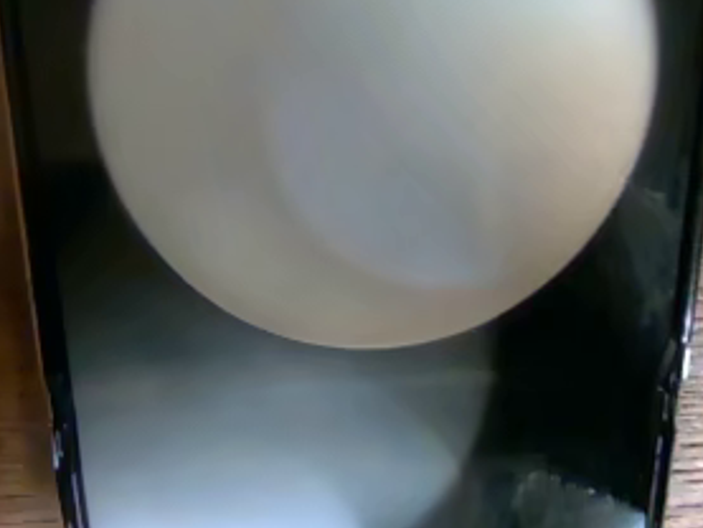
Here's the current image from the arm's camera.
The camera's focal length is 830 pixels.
The distance from the camera to the point at column 356, row 389 is ninety-five millimetres.
From the look of it, the point at column 628, row 217 is ninety-one millimetres from the camera.
Between the point at column 607, row 204 and the point at column 356, row 389, the distance is thirty-five millimetres.
The camera is separated from the point at column 475, row 128 by eighty-four millimetres.
The camera's distance to the point at column 531, row 371 comes out to ninety-seven millimetres.
From the viewpoint of this photo, the point at column 607, row 204 is ninety millimetres away.
